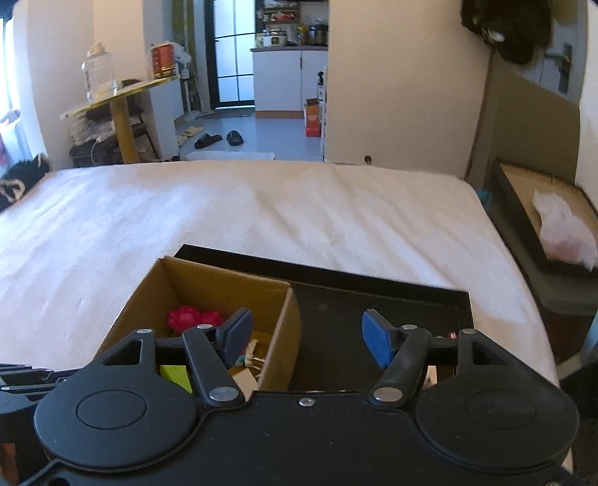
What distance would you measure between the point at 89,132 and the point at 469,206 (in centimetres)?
180.3

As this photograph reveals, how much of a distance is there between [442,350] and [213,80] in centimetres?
337.7

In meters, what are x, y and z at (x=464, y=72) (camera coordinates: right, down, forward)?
(0.824, -0.912, 1.081)

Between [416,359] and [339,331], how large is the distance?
24.4 centimetres

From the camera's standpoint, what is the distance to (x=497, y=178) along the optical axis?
0.56 meters

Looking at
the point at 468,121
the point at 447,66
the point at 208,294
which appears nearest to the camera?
the point at 208,294

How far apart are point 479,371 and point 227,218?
471 millimetres

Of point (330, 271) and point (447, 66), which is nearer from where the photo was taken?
point (330, 271)

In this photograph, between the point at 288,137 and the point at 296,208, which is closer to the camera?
the point at 296,208

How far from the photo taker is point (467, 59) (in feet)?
3.37

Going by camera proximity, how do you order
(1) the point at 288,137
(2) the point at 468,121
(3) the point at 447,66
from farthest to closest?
(1) the point at 288,137, (2) the point at 468,121, (3) the point at 447,66

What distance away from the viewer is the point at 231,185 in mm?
574

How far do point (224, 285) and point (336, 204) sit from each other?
0.32 metres

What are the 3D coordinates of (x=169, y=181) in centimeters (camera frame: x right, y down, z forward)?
(-33.3, -15.6, 60.2)

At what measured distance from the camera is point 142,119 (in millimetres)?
1348

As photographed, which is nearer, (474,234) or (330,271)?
(330,271)

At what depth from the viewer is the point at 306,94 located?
7.503ft

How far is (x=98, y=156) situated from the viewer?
1098 mm

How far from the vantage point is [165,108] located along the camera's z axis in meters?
1.53

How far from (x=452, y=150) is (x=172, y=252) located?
1.54 metres

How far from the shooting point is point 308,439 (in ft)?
0.14

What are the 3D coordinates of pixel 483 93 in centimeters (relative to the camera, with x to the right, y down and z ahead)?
(96.1, -83.5, 112.9)

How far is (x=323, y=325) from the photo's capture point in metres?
0.31
